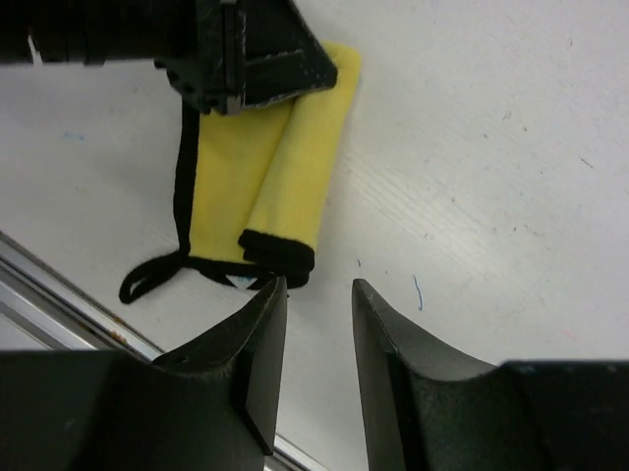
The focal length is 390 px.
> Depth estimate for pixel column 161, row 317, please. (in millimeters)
263mm.
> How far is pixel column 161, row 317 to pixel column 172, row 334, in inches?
0.5in.
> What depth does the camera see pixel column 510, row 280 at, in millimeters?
260mm.
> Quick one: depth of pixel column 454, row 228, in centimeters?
26.0cm.
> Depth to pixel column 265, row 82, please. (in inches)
8.1in.
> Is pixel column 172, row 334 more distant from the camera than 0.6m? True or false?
False.
